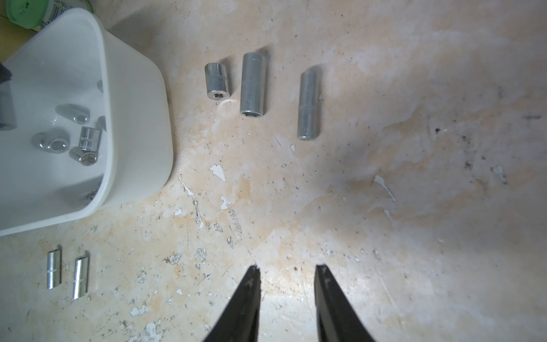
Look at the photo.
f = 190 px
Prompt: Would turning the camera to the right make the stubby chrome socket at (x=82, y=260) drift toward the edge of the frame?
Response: Yes

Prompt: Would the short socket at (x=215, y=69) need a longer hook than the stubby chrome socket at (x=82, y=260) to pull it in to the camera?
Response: No

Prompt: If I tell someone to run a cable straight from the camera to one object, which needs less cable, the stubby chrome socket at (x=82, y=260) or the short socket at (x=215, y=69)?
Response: The short socket

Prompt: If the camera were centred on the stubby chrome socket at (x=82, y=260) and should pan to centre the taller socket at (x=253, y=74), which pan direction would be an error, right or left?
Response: Left

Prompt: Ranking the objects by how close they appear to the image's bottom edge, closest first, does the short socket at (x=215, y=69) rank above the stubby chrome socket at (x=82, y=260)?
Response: No

